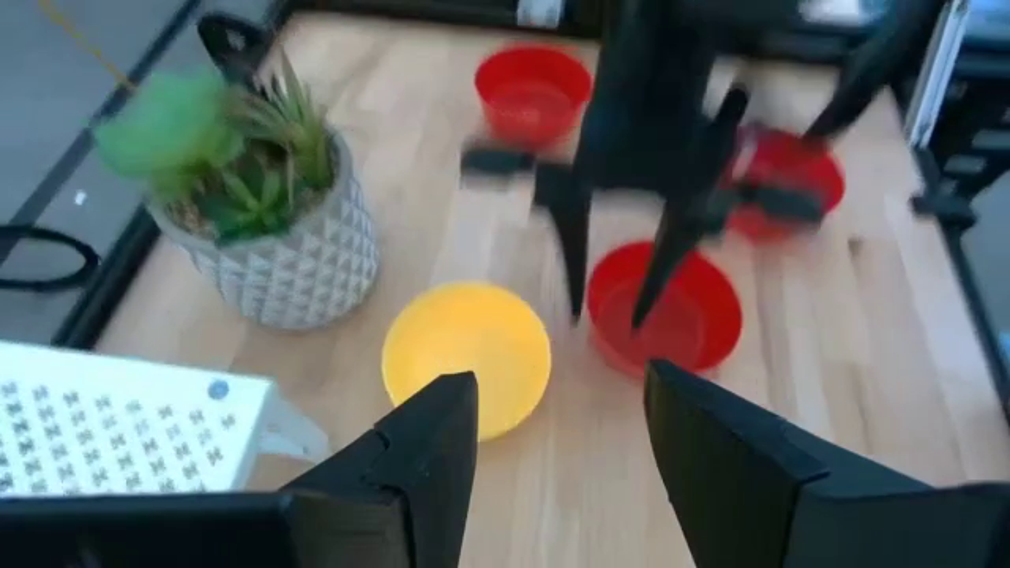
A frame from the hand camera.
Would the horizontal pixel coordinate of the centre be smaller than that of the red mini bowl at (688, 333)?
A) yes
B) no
A
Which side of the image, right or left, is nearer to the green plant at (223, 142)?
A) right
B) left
B
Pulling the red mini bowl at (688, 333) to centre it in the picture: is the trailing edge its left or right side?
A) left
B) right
B
